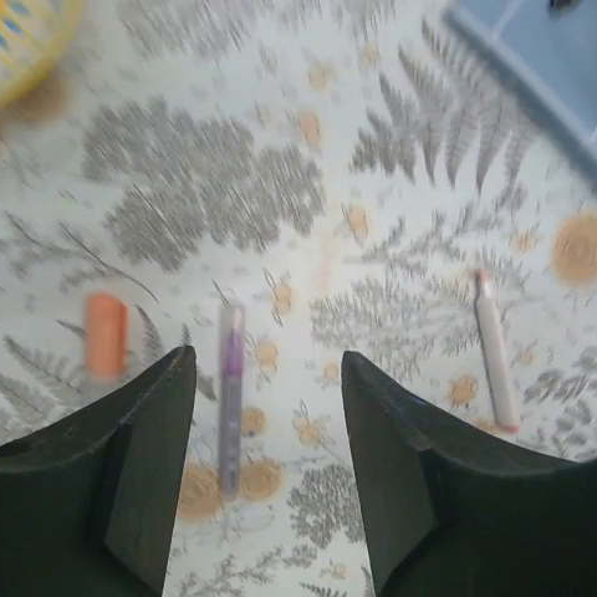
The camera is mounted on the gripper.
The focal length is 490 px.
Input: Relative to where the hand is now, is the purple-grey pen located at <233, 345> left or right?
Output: Left
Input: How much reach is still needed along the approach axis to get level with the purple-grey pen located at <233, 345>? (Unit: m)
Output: Approximately 0.081 metres
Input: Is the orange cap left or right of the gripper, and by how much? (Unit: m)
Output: 0.085 metres to the left
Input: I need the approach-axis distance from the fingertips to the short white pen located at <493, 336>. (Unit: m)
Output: Approximately 0.098 metres
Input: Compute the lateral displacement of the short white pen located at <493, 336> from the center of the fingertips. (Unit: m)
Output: 0.140 metres to the right
